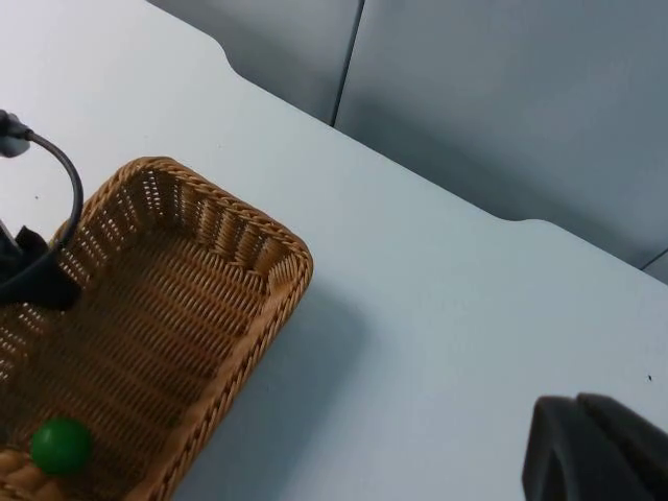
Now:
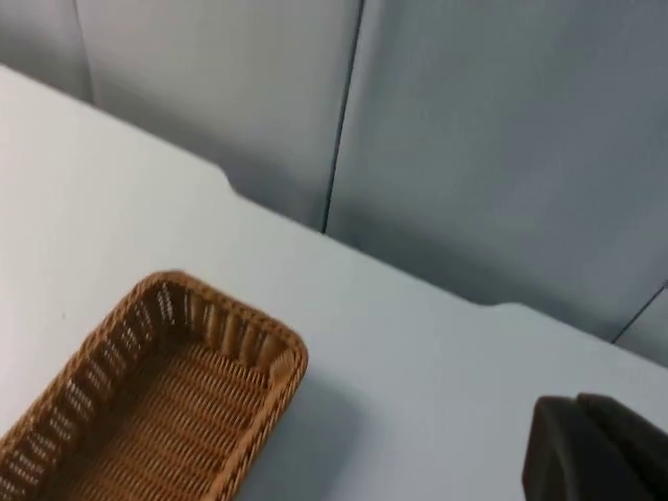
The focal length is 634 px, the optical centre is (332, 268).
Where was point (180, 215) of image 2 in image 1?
[173, 91]
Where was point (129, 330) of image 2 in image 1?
[111, 220]
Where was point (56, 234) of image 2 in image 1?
[31, 101]
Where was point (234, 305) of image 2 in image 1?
[231, 201]
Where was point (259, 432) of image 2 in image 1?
[256, 345]
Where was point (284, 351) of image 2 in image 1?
[286, 257]
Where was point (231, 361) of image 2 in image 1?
[226, 262]
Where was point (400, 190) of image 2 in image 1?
[427, 81]
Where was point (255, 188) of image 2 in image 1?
[259, 66]
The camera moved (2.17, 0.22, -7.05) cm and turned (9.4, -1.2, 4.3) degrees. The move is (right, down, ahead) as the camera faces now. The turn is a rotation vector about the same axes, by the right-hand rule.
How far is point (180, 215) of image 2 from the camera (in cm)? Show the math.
Same point in image 1: (173, 91)
Lens distortion: small
Without the rotation = (173, 91) rotated by (-9.4, 1.2, -4.3) degrees = (183, 211)
Parallax in y = 211 - 215 = -4 px, too small to triangulate
Depth by eye ≈ 78.8 cm
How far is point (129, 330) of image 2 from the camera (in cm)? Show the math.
Same point in image 1: (111, 220)
Lens distortion: small
Without the rotation = (111, 220) rotated by (-9.4, 1.2, -4.3) degrees = (126, 340)
Parallax in y = 340 - 330 = 10 px
Pixels from centre = 340 - 268 = 72 px
Depth = (focal length · move down - pixels from centre · move ahead) / parallax = (634 · 0.22 - 72 · (-7.05)) / 10 = (139.48 - (-507.6)) / 10 = 647.08 / 10 = 64.7 cm
